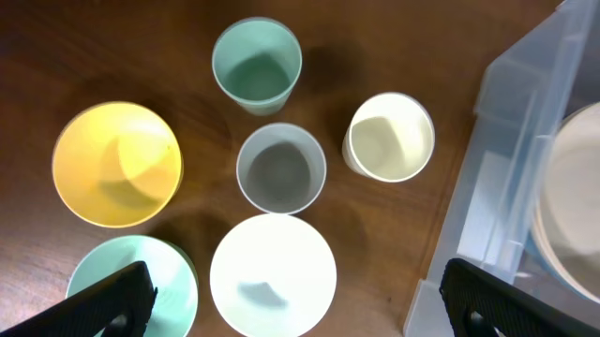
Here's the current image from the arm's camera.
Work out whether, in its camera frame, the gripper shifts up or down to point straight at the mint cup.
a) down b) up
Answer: b) up
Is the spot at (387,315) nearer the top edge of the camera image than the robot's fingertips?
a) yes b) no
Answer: b) no
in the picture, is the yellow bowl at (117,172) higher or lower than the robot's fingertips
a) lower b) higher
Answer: b) higher
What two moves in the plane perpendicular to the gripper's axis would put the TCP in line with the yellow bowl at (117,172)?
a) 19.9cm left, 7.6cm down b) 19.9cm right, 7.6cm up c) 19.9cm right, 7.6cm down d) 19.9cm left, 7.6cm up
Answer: a) 19.9cm left, 7.6cm down
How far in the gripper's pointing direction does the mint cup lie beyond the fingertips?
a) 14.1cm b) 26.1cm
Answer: b) 26.1cm
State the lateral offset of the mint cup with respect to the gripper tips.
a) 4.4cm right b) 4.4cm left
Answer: b) 4.4cm left
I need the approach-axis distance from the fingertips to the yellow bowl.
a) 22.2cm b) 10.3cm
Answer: a) 22.2cm
